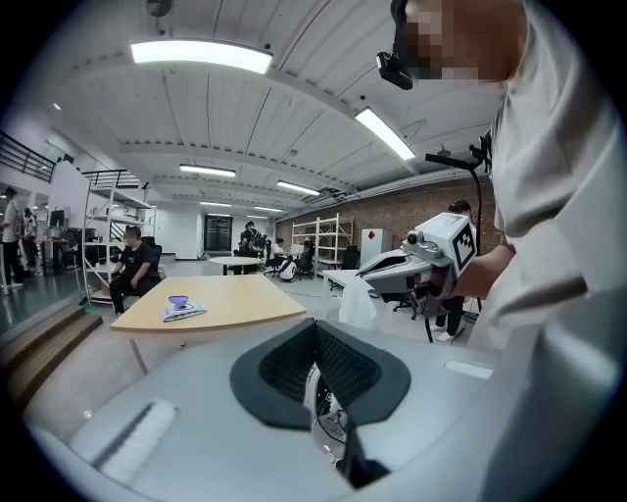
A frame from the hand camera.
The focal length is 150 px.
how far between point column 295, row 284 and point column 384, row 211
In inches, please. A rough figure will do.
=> Close to 124in.
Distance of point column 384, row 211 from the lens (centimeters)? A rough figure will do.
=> The depth is 363cm.
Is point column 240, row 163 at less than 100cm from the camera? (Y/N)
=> N.
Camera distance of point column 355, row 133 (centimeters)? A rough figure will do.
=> It's roughly 200cm from the lens.
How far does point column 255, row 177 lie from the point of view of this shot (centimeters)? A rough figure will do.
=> About 395cm from the camera.
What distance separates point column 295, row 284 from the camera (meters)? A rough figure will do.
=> That's 4.03m.
